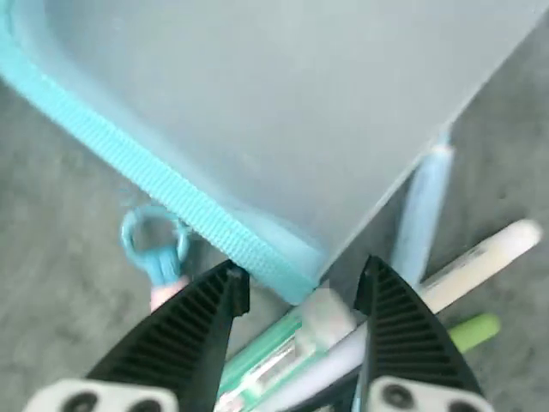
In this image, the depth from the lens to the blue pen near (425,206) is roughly 14.4 centimetres.
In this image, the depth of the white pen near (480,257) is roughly 15.1 centimetres.
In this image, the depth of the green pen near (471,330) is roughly 15.8 centimetres.
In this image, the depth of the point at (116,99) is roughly 13.6 centimetres.
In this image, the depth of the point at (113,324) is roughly 15.4 centimetres.
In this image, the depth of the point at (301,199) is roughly 14.8 centimetres.
